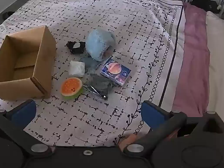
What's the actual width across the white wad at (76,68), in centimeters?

~4.1 cm.

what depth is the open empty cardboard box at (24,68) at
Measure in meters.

~0.492 m.

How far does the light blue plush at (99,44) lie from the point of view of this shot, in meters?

~0.426 m.

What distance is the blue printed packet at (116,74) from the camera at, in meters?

~0.420 m.

